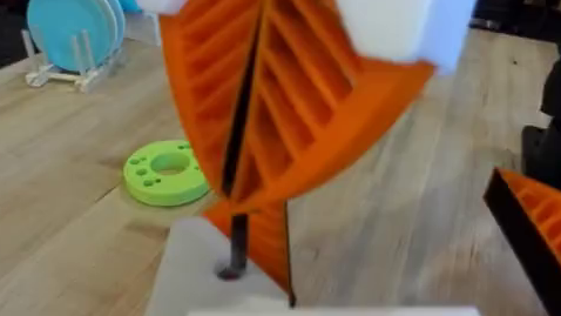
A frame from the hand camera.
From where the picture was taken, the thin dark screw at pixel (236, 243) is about 0.111 m away.
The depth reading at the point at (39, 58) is 0.618 m.
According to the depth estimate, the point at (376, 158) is 0.492 m from the camera.
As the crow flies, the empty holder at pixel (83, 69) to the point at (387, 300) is 0.497 m.
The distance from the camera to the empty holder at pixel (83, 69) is 0.594 m.
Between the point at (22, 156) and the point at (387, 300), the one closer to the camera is the point at (387, 300).
